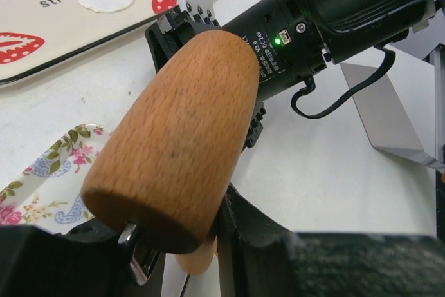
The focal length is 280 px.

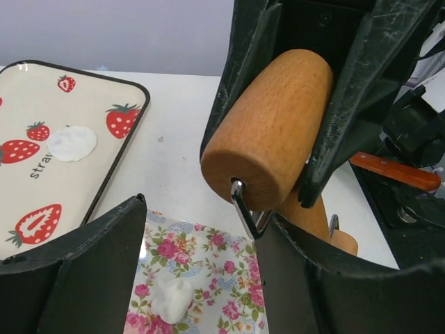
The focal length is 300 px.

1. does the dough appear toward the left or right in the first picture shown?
Left.
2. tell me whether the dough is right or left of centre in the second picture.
Left.
